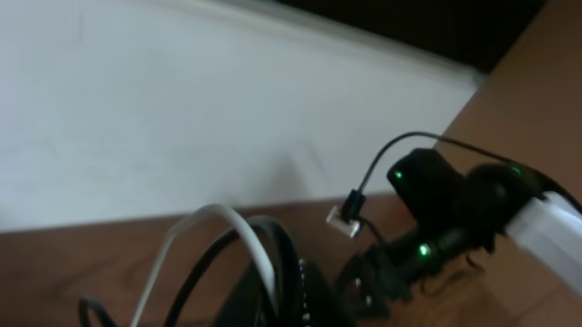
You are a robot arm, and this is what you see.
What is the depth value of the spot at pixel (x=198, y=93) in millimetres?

around 516 mm

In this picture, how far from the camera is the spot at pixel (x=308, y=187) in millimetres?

around 851 mm

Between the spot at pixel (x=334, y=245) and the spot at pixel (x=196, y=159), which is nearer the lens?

the spot at pixel (x=196, y=159)

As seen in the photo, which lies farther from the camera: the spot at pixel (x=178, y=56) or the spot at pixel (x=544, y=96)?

the spot at pixel (x=544, y=96)

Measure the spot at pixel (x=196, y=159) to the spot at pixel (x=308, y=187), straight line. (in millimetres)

around 314 mm

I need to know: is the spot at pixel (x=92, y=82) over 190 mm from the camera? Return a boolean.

true

